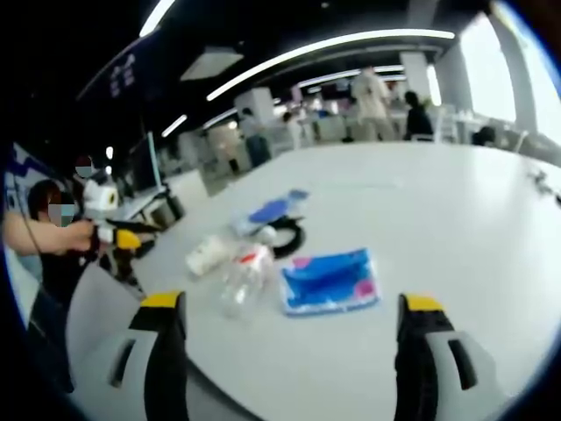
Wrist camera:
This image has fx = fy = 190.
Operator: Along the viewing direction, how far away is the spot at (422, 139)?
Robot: 176.7 cm
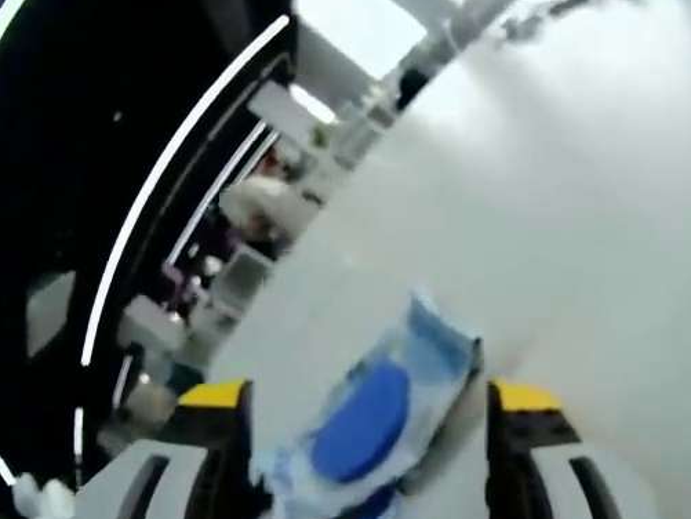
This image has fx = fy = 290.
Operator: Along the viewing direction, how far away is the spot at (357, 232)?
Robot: 50.8 cm
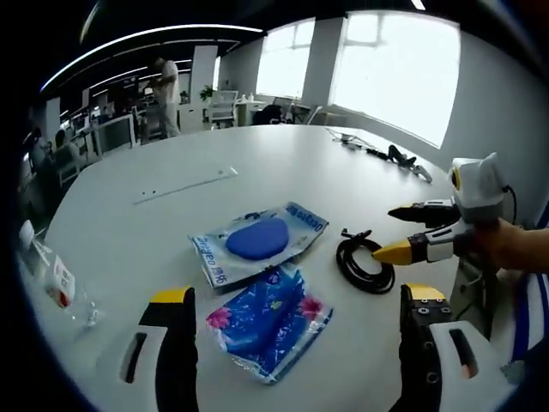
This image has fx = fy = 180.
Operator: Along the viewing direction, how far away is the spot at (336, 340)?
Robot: 17.9 cm
